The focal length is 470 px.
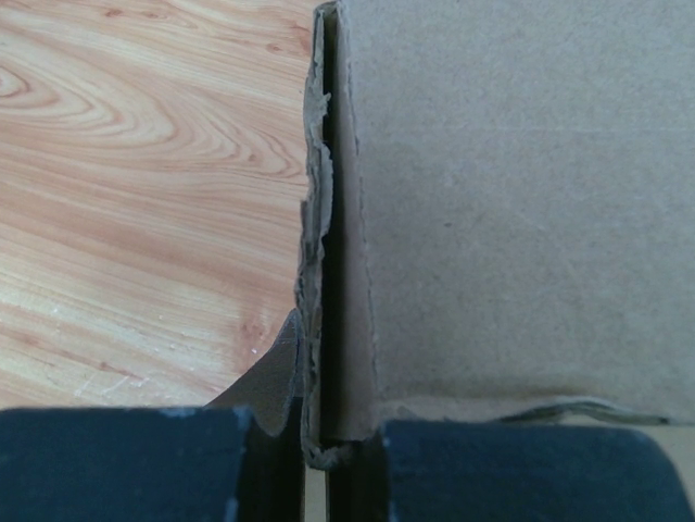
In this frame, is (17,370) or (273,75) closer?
(17,370)

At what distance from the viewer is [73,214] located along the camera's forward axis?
229 millimetres

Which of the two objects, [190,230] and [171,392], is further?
[190,230]

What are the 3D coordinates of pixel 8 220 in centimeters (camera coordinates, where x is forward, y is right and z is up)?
(22.4, -17.0, 2.0)

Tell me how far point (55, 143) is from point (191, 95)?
7.6 centimetres

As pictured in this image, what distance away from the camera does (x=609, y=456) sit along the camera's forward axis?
32 millimetres

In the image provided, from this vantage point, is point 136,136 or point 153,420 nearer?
point 153,420

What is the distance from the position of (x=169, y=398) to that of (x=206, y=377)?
0.019 metres

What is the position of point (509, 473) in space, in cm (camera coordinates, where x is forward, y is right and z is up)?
(3.1, 1.1, -1.4)

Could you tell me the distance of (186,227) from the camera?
0.773 ft

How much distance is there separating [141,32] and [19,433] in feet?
0.961

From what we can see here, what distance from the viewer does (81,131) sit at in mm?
243

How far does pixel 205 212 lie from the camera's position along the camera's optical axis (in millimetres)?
240

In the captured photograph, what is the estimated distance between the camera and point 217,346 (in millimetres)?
221

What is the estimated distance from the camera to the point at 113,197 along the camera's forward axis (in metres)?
0.235

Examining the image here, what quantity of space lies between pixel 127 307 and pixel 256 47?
6.52 inches

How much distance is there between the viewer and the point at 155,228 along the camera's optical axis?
233 mm
